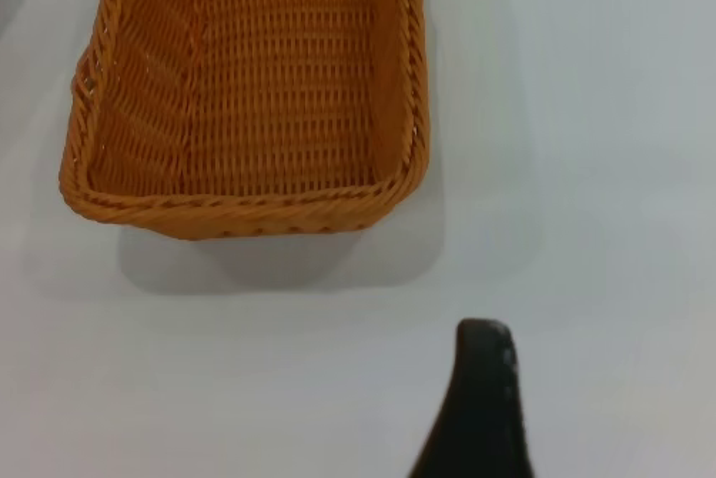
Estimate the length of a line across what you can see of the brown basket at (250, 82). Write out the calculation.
Actual size ≈ 19.4 cm
Edges: (93, 33), (422, 33)
Size in the image = 422 − 93 = 329 px
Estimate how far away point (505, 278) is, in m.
0.505
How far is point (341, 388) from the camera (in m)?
0.479
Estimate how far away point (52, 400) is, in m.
0.489
